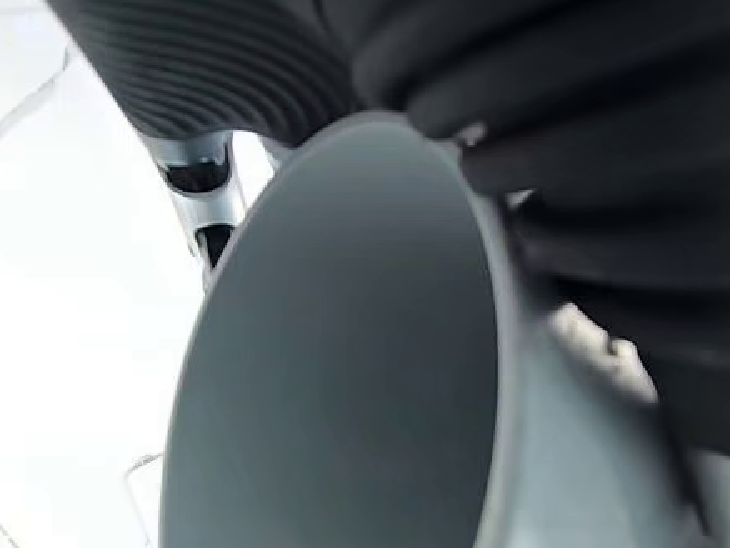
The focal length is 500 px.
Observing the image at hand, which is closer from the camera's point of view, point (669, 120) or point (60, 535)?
point (669, 120)

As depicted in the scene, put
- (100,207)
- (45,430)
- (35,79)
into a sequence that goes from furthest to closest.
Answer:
(45,430) > (100,207) > (35,79)

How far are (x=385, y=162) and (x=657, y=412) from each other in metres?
0.06

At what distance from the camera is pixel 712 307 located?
0.05 meters

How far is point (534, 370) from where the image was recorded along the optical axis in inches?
2.14

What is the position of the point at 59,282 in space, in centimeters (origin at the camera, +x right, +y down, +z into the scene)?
(-35.5, 1.0, 63.2)

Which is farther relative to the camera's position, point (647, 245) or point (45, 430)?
point (45, 430)

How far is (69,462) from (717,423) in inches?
32.39

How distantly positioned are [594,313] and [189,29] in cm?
7.3

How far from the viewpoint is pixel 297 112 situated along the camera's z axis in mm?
101

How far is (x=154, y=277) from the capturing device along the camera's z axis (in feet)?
2.29

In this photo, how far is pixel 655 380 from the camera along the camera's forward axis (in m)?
0.06

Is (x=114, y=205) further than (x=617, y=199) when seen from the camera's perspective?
Yes

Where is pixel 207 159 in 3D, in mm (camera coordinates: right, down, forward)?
(-41, -30, 139)

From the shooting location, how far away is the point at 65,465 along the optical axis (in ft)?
2.33

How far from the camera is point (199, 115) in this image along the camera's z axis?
10.8 cm

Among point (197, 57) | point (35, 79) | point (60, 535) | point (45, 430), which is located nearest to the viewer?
point (197, 57)

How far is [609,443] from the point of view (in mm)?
58

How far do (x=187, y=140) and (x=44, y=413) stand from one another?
68.8 centimetres

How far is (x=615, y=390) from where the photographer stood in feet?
0.20

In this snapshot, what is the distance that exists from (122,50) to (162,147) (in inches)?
1.51

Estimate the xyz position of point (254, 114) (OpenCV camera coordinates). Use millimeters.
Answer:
(-22, -32, 104)

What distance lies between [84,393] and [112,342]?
76mm
